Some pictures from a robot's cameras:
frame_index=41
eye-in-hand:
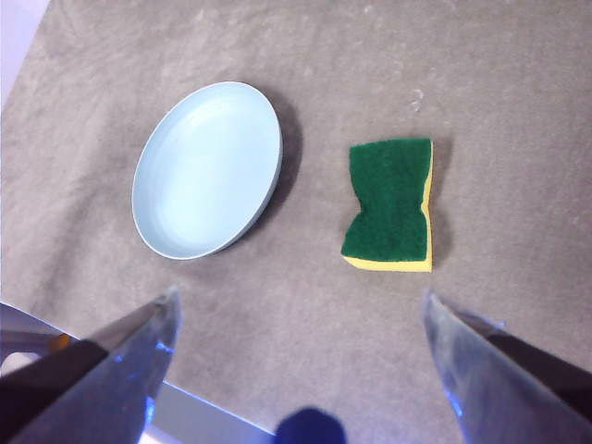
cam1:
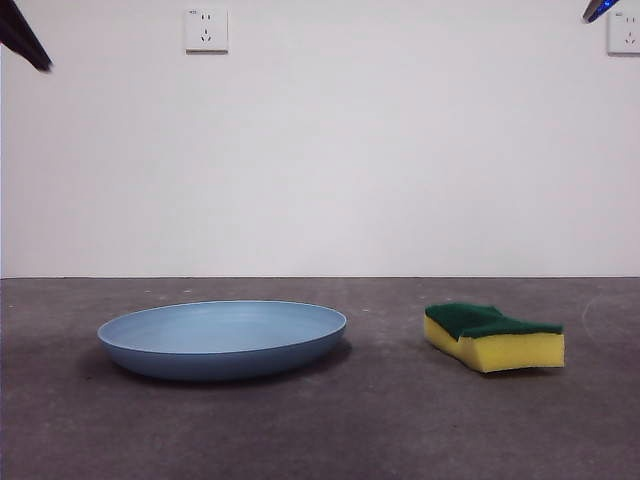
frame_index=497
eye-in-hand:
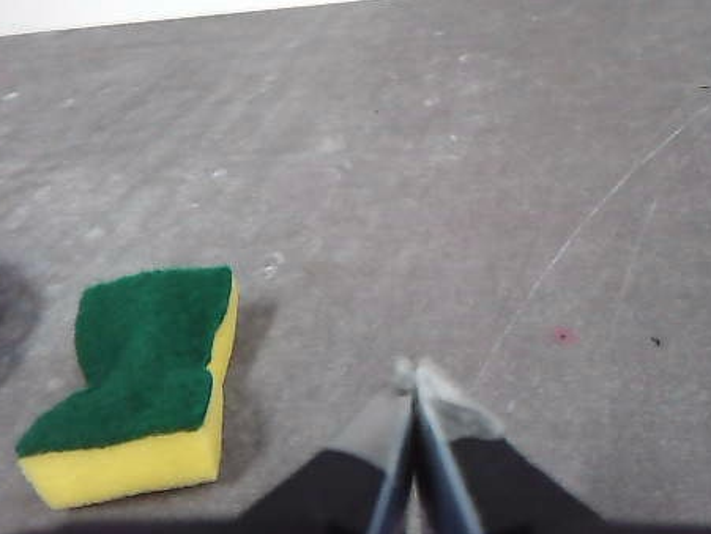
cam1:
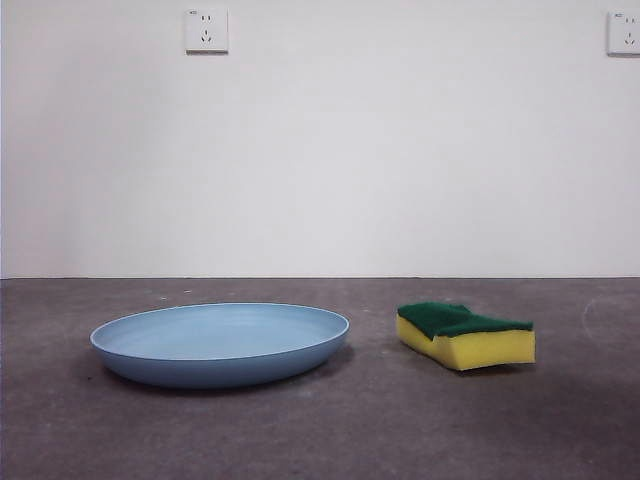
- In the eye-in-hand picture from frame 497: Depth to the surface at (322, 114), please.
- 53.1 centimetres
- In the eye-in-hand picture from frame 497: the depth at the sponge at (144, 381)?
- 26.9 centimetres
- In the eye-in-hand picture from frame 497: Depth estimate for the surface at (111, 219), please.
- 45.6 centimetres
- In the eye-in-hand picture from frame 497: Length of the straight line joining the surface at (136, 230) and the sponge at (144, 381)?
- 18.9 centimetres
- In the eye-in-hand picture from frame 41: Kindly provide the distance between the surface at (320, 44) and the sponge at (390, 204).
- 22.1 centimetres
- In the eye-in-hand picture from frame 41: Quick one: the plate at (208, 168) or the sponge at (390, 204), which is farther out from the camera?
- the plate
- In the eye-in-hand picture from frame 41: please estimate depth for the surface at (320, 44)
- 44.6 centimetres
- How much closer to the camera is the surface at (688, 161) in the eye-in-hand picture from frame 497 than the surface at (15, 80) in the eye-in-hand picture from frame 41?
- 41.2 centimetres
